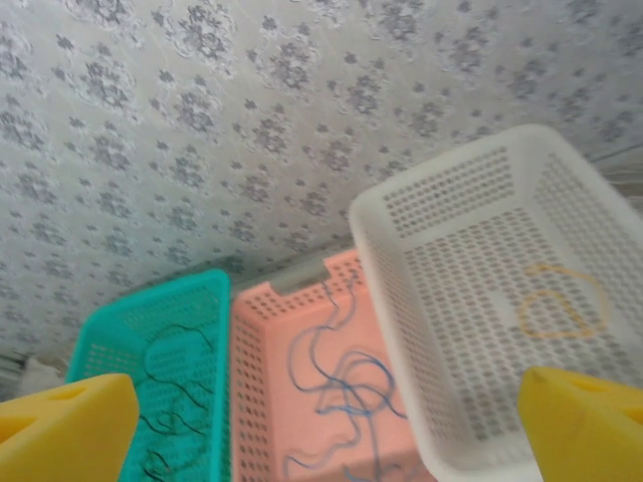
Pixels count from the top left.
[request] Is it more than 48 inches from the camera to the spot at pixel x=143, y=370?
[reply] No
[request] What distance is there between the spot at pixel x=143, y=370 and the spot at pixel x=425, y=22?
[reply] 24.7 inches
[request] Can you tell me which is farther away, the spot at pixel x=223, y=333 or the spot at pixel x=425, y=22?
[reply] The spot at pixel x=223, y=333
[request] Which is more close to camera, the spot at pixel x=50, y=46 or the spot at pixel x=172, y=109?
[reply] The spot at pixel x=50, y=46
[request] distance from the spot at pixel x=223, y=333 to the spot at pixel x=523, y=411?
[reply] 17.0 inches
